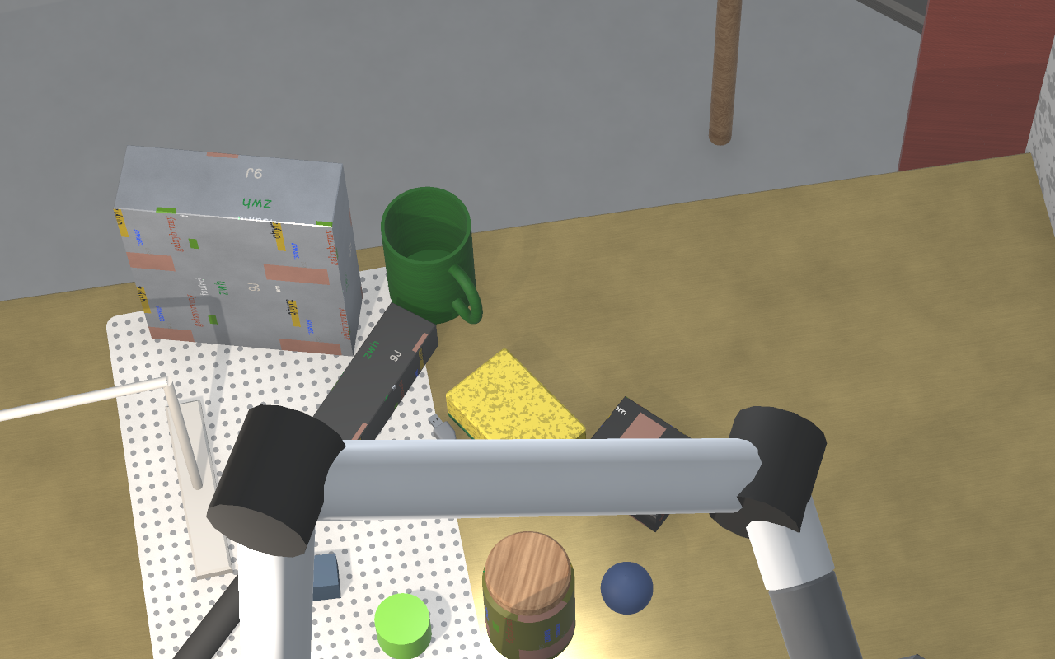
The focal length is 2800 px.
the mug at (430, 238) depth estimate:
2.43 metres
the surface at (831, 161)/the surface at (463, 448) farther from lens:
the surface at (831, 161)
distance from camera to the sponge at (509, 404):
2.33 metres
